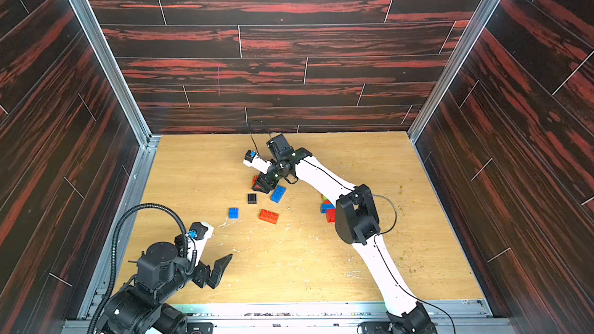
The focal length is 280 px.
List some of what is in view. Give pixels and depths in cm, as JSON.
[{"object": "red long lego", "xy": [265, 215], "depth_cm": 96.8}, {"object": "blue long lego", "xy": [277, 195], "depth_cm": 102.2}]
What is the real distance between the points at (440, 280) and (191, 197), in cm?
86.9
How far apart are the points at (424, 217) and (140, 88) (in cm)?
113.4
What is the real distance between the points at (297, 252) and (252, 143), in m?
0.390
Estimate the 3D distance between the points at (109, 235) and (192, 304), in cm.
41.4
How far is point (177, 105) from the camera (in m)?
1.128
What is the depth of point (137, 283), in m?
0.528
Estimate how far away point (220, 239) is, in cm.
94.2
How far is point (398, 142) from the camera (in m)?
1.218
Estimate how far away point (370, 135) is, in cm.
123.7
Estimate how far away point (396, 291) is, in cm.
66.4
